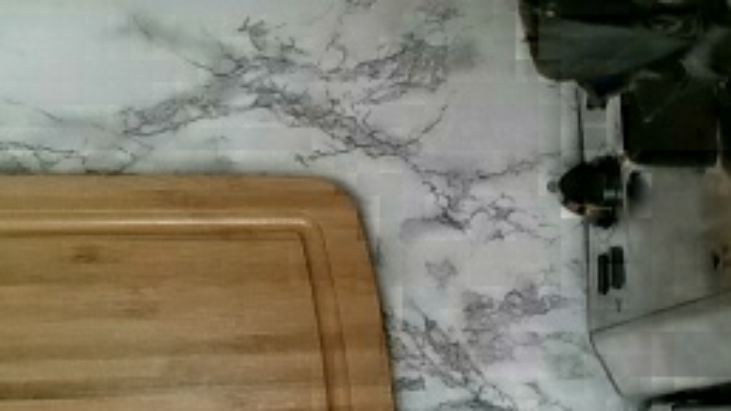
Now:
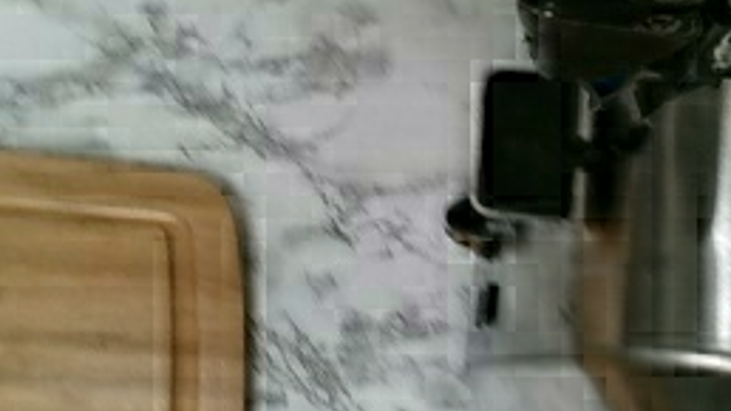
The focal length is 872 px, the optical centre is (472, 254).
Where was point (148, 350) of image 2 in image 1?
[300, 347]
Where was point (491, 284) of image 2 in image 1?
[613, 249]
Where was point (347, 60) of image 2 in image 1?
[436, 56]
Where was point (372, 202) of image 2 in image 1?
[477, 189]
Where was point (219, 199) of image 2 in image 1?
[343, 199]
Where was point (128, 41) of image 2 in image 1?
[234, 60]
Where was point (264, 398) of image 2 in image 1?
[405, 384]
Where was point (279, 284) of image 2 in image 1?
[402, 276]
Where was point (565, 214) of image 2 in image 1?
[709, 161]
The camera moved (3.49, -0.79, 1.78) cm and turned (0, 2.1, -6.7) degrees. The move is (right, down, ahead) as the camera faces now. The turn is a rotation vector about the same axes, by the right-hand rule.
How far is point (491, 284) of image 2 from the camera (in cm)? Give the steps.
Same point in image 1: (613, 249)
Lens distortion: small
Without the rotation = (613, 249) rotated by (0, -2.1, 6.7) degrees = (580, 264)
Disparity in x = 580 − 491 = 89 px
Pixels from centre = 580 − 472 = 108 px
Depth = (focal length × move right − pixels from centre × move ahead) ÷ disparity = (872 × 3.49 − 108 × 1.78) ÷ 89 = (3043.28 − 192.24) ÷ 89 = 2851.04 ÷ 89 = 32.0 cm
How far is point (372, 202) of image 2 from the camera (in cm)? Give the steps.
Same point in image 1: (477, 189)
Lens distortion: small
Without the rotation = (477, 189) rotated by (0, -2.1, 6.7) degrees = (453, 188)
Disparity in x = 453 − 372 = 81 px
Pixels from centre = 453 − 472 = -19 px
Depth = (focal length × move right − pixels from centre × move ahead) ÷ disparity = (872 × 3.49 − (-19) × 1.78) ÷ 81 = (3043.28 − (-33.82)) ÷ 81 = 3077.1 ÷ 81 = 38.0 cm
